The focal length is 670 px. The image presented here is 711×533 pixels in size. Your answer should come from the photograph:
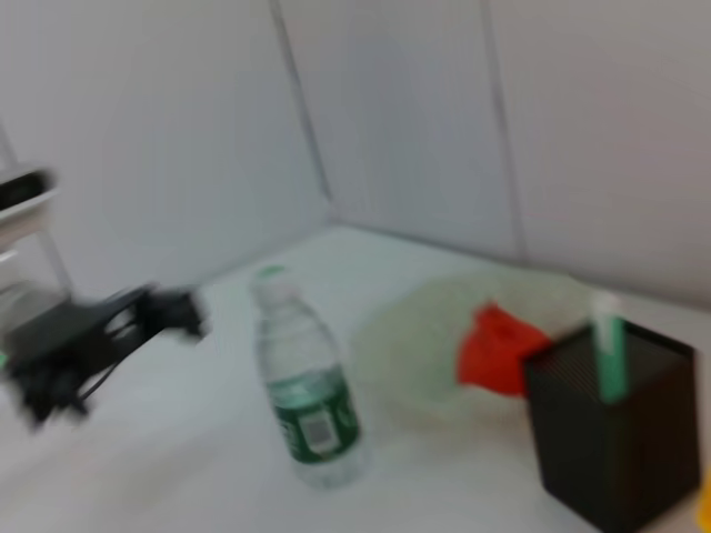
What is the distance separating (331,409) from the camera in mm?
491

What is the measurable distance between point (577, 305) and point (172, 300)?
0.356 metres

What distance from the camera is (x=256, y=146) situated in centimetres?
100.7

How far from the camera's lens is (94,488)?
0.609 metres

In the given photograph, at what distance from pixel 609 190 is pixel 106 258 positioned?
659mm

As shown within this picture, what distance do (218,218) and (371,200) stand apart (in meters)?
0.230

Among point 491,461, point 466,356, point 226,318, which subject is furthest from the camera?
point 226,318

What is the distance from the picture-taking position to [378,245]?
975 mm

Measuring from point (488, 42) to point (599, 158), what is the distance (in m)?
0.166

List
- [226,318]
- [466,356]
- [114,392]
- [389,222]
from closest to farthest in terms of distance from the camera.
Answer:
[466,356] < [114,392] < [226,318] < [389,222]

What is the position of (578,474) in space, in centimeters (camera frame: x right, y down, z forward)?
(13.0, 12.5, 41.1)

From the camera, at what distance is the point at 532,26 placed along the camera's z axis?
642mm

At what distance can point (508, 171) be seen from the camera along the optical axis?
29.44 inches

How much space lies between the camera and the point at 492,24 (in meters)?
0.680

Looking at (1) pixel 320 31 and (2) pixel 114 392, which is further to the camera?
(1) pixel 320 31

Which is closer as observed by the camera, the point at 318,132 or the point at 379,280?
the point at 379,280

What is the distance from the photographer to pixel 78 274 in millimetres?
922

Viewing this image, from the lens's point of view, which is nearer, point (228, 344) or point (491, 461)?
point (491, 461)

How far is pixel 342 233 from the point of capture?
105.8 centimetres

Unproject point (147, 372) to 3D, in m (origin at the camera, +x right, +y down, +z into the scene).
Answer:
(-0.253, 0.123, 0.793)

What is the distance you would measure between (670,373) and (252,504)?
0.325 metres

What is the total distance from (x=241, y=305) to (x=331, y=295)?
13.2 centimetres

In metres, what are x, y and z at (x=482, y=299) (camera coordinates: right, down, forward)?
(0.119, 0.031, 0.667)
